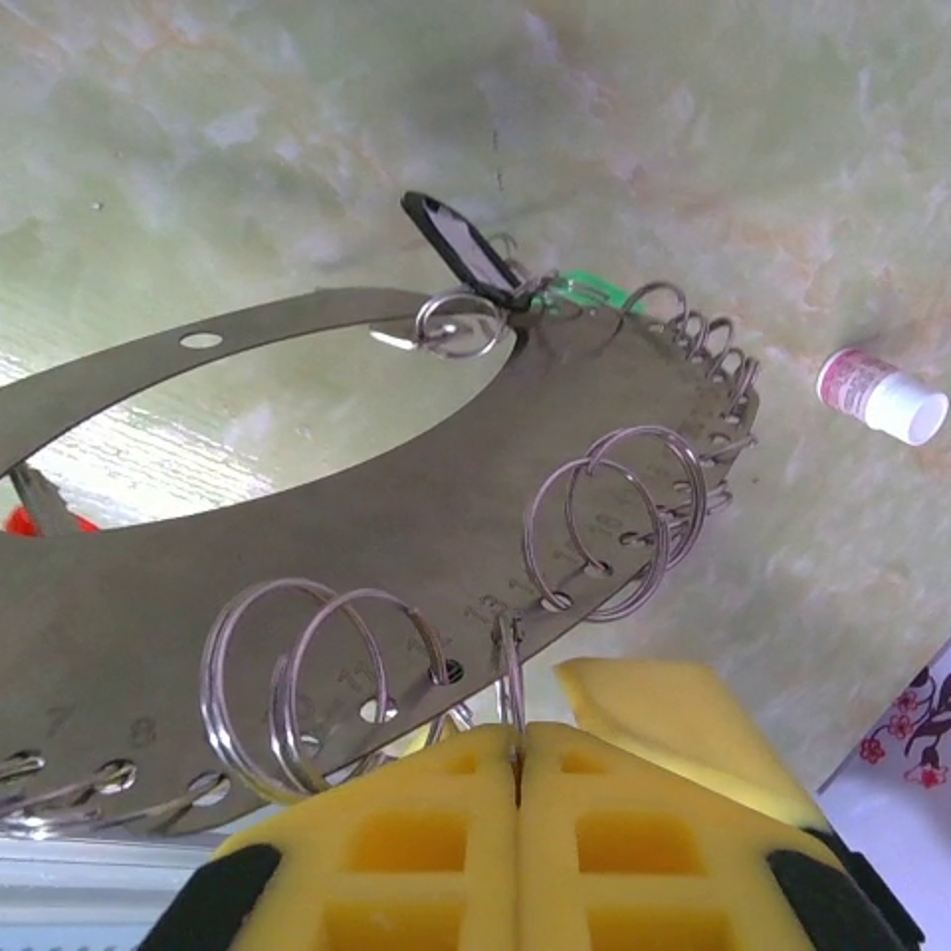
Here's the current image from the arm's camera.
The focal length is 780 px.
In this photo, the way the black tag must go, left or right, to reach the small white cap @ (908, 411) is right.
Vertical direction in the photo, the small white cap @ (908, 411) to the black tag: up.
